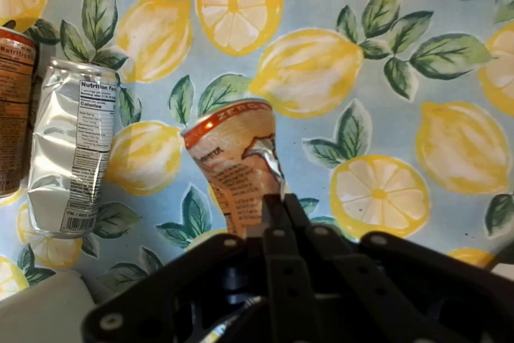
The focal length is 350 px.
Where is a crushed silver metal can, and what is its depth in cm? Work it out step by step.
Location: (66, 148)
Endpoints: (58, 237), (85, 64)
Size in the image = sqrt((85 - 58)**2 + (237 - 64)**2) = 175 px
Actual size ~ 15.3 cm
Depth = focal length * actual size / size in the image = 350 * 15.3 / 175 = 30.6 cm
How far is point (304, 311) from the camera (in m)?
0.081
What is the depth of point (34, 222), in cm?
31.8
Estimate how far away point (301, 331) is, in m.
0.073
